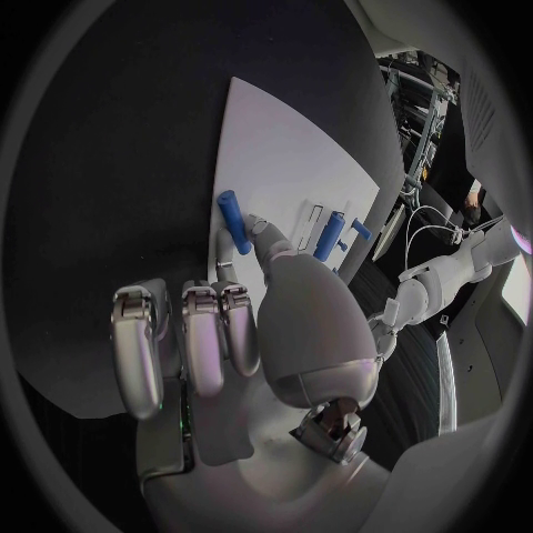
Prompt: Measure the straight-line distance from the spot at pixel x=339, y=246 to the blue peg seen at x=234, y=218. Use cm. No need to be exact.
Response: Approximately 26 centimetres.

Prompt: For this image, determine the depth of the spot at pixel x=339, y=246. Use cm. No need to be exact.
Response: Approximately 30 centimetres.

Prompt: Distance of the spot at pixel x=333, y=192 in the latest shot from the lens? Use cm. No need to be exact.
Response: Approximately 19 centimetres.

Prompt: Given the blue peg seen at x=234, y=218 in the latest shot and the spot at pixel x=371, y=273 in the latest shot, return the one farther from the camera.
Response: The spot at pixel x=371, y=273 in the latest shot.

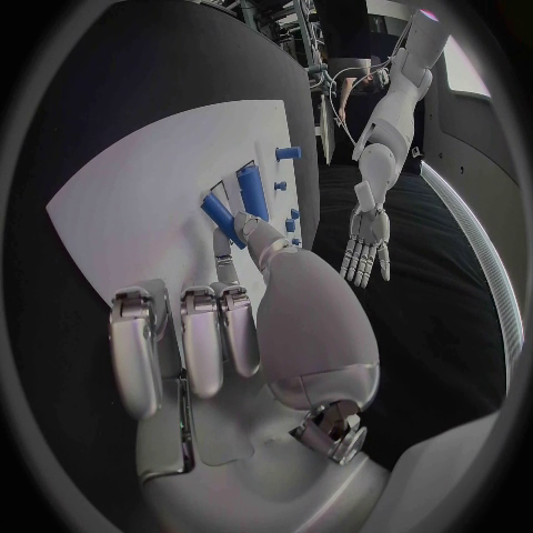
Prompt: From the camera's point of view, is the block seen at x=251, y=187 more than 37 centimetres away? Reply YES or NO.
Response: NO.

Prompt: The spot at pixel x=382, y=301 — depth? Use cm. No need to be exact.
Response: Approximately 69 centimetres.

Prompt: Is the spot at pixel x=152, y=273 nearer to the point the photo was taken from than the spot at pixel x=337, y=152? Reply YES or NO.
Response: YES.

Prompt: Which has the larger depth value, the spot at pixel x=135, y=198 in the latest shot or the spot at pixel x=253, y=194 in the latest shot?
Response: The spot at pixel x=253, y=194 in the latest shot.

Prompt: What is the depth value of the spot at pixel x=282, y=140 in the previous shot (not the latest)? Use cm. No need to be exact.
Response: Approximately 11 centimetres.

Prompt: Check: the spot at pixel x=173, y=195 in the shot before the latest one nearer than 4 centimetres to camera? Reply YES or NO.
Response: NO.

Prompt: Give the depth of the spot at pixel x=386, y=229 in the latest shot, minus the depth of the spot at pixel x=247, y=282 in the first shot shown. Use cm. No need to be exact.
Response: 8 centimetres.

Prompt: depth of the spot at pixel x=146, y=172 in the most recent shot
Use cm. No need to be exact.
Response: Approximately 8 centimetres.

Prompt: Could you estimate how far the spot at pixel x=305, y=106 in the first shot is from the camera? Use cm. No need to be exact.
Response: Approximately 10 centimetres.

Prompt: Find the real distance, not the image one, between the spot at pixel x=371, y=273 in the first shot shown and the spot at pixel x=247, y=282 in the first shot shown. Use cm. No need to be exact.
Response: Approximately 244 centimetres.

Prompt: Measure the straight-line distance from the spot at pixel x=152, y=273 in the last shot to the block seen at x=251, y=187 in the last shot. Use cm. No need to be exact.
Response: Approximately 12 centimetres.

